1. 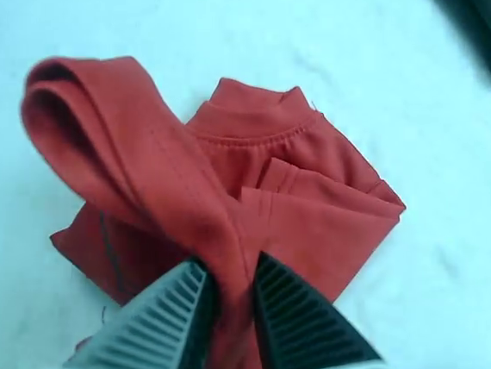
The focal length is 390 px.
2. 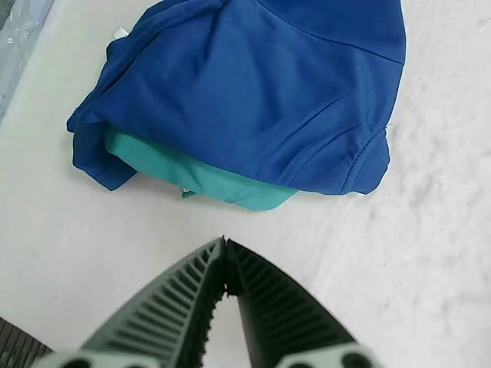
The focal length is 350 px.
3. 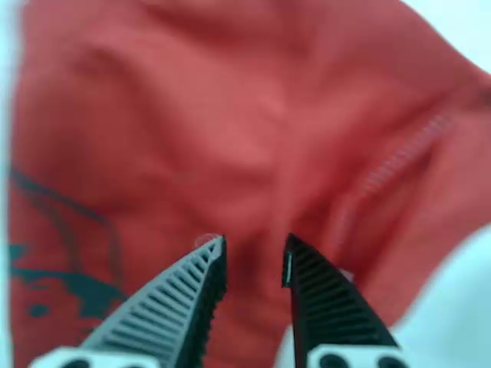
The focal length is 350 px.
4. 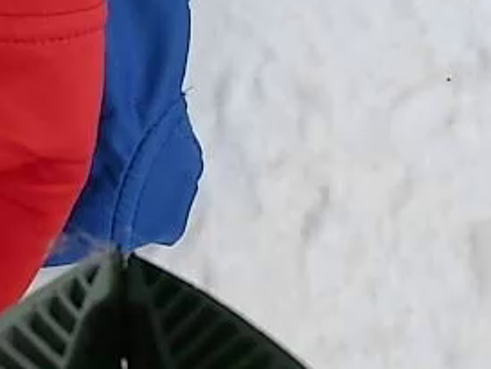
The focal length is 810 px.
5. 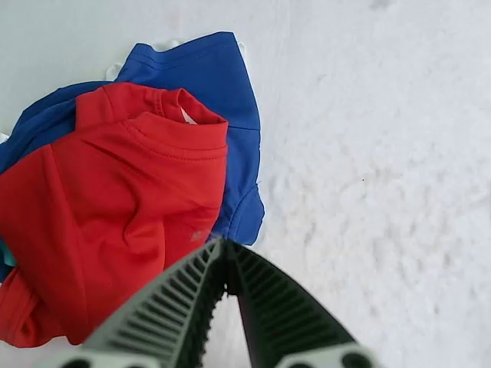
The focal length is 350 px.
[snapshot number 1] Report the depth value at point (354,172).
approx. 19.1 centimeters
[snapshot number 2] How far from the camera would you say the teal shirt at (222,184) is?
approx. 26.5 centimeters
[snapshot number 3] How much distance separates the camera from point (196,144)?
approx. 13.9 centimeters
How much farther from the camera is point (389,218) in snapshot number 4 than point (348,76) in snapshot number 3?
15.8 centimeters
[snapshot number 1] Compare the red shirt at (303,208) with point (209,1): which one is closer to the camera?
the red shirt at (303,208)
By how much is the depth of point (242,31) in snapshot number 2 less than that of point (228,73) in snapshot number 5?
5.9 centimeters
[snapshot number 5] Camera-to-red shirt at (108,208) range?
approx. 24.9 centimeters
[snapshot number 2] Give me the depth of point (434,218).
approx. 26.0 centimeters
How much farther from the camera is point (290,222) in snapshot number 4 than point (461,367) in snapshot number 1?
7.4 centimeters
